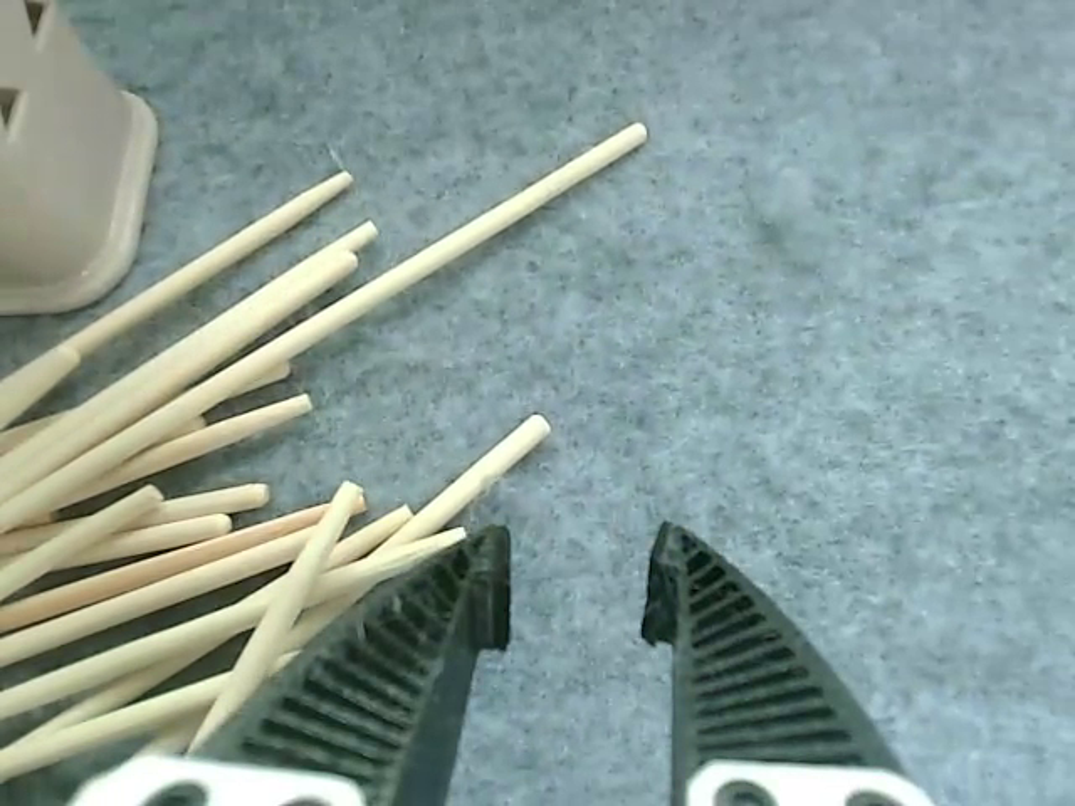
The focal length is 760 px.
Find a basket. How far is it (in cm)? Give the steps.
Location: (59, 187)
Opposite edges: (78, 41), (78, 308)
Size in pixels = 308 - 41 = 267 px
True size ≈ 6.5 cm
Distance = focal length × true size / size in pixels = 760 × 6.5 / 267 = 18.5 cm
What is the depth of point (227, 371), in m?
0.172
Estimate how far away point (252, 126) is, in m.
0.214
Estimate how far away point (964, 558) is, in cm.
15.8
